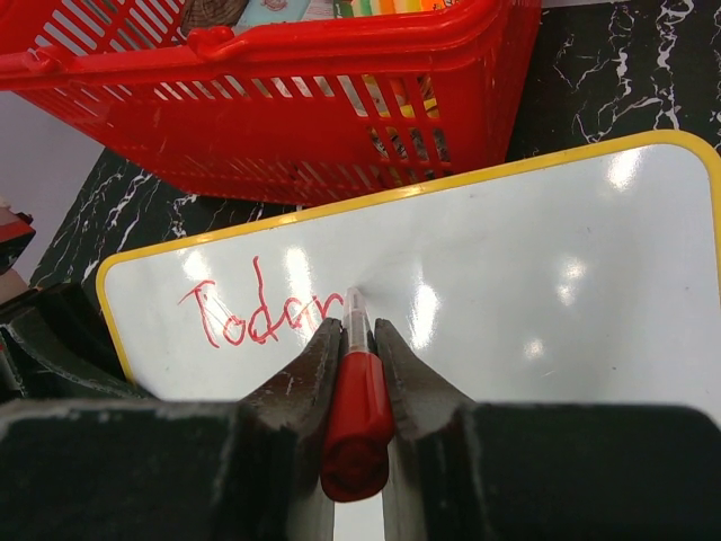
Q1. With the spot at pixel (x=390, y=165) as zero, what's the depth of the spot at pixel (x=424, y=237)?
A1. -0.100 m

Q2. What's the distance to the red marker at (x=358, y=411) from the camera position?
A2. 0.079 m

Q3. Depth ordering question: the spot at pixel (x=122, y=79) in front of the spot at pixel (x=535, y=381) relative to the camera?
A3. no

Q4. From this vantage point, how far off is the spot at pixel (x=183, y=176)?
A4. 0.484 m

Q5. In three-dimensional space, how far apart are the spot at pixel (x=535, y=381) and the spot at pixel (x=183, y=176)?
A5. 0.422 m

